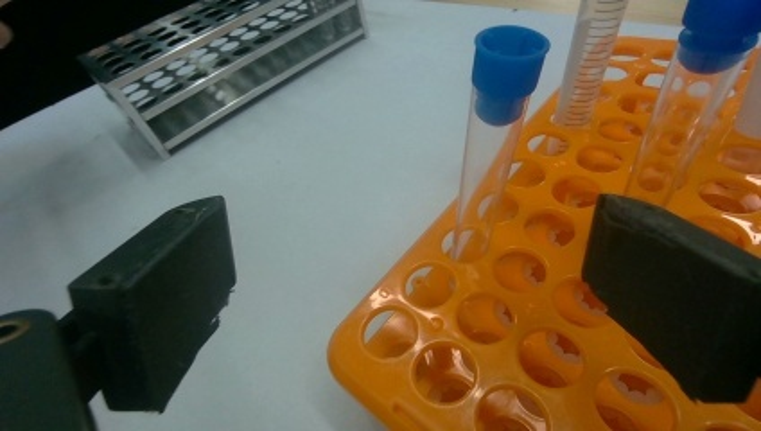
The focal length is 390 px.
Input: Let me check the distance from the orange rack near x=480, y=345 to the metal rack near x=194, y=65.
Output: 0.332 m
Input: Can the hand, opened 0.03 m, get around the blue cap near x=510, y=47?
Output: yes
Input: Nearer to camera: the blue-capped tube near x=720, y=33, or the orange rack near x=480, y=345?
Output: the blue-capped tube
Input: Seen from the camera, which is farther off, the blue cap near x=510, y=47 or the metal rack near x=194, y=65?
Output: the metal rack
